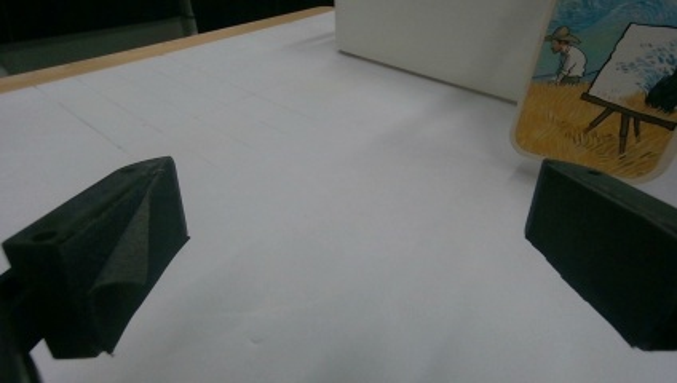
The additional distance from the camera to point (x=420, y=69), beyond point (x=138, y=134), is 4 inches.
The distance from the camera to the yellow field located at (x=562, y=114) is 8 inches.
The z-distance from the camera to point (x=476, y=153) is 10 inches.
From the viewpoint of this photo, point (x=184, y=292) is 6 inches away.
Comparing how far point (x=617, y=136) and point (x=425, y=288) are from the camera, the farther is point (x=617, y=136).
